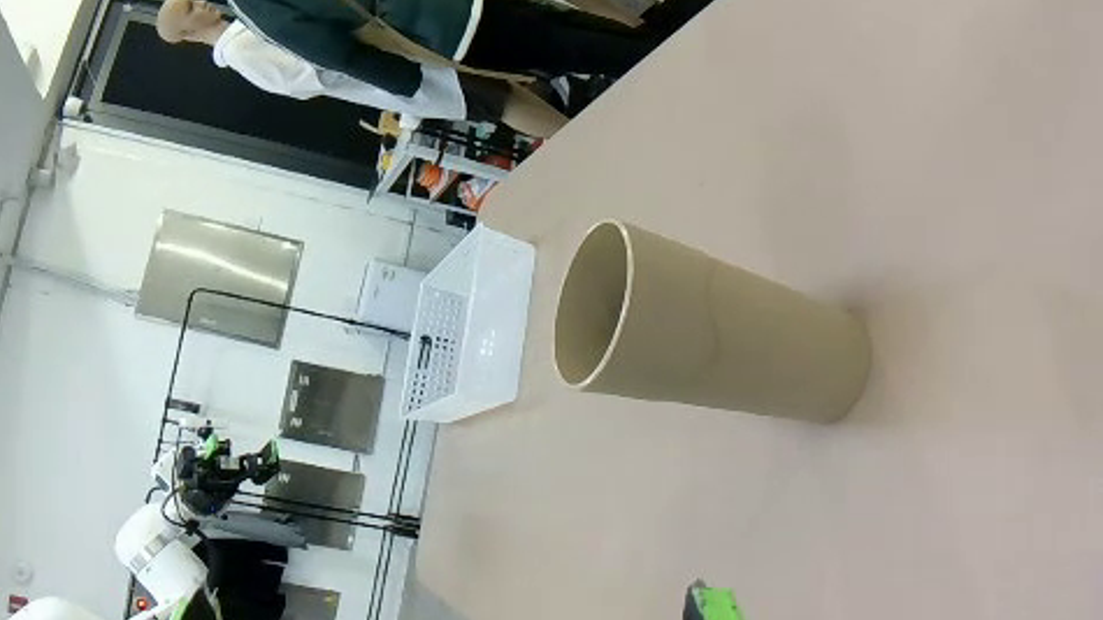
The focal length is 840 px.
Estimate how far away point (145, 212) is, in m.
4.08
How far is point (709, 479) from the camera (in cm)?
55.2
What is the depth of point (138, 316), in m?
4.00
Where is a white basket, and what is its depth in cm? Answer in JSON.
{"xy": [477, 291], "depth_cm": 95.5}
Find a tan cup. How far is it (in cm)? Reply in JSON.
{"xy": [662, 321], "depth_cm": 37.6}
